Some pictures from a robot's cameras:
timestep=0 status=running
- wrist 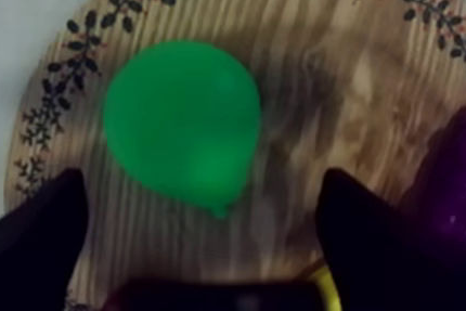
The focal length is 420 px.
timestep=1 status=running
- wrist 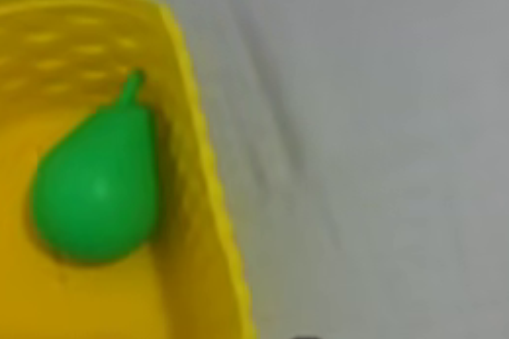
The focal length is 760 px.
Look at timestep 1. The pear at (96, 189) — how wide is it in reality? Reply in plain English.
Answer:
To fit around the pear at (96, 189), the fingers should spread 58 millimeters.
